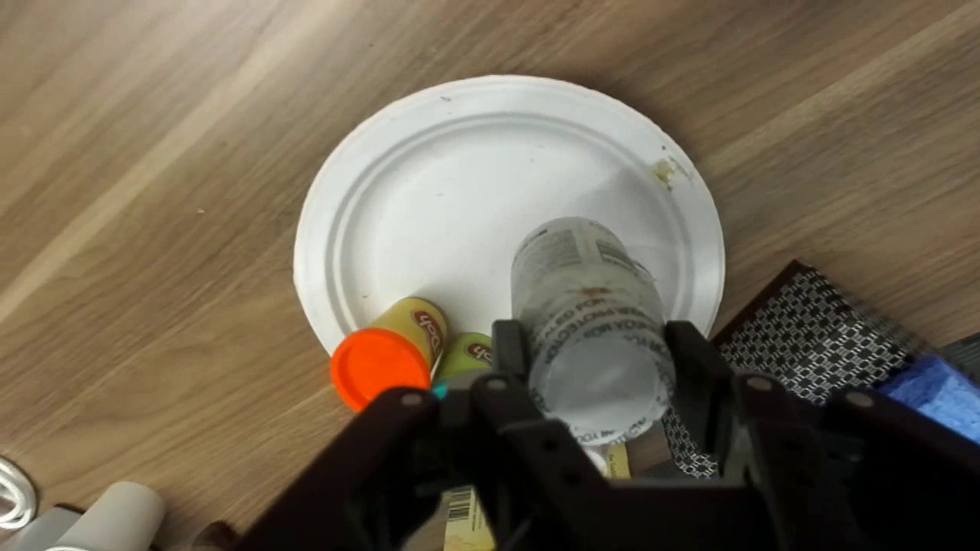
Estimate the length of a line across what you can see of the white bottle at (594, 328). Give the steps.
Real size ≈ 3.9 cm
Edge pixels: (529, 343), (662, 314)
Size in pixels = √((662 − 529)² + (343 − 314)²) = 136 px
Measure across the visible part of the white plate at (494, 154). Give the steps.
Real size ≈ 19.6 cm
Edge pixels: (300, 219), (711, 199)
Size in pixels = √((711 − 300)² + (219 − 199)²) = 411 px
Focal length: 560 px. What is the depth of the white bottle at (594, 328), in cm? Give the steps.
Depth = focal length × real size / size in pixels = 560 × 3.9 / 136 = 16.1 cm
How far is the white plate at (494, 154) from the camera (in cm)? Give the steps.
Depth = focal length × real size / size in pixels = 560 × 19.6 / 411 = 26.7 cm
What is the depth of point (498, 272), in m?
0.307
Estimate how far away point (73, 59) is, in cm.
26.6
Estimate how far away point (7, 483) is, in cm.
42.1
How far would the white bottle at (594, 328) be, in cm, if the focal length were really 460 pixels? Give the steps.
Depth = focal length × real size / size in pixels = 460 × 3.9 / 136 = 13.2 cm
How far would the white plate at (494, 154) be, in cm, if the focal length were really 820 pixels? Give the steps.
Depth = focal length × real size / size in pixels = 820 × 19.6 / 411 = 39.1 cm
